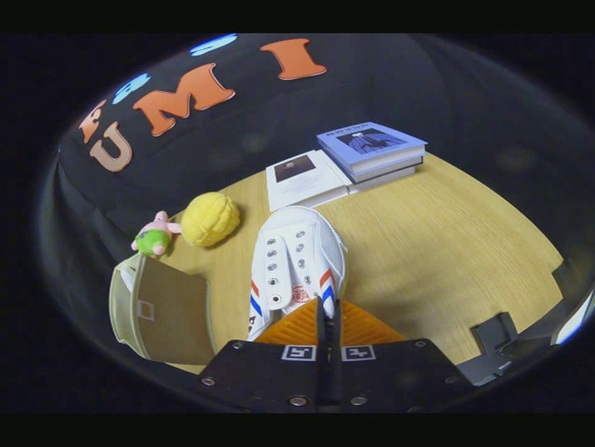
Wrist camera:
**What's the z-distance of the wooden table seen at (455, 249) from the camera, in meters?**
0.227 m

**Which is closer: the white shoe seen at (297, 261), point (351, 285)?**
The white shoe seen at (297, 261)

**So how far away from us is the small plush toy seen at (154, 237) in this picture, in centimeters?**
49.9 cm

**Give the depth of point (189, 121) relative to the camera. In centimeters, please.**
55.6 cm

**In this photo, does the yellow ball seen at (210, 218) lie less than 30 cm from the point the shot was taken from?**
Nope

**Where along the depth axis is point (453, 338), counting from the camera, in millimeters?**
146 mm

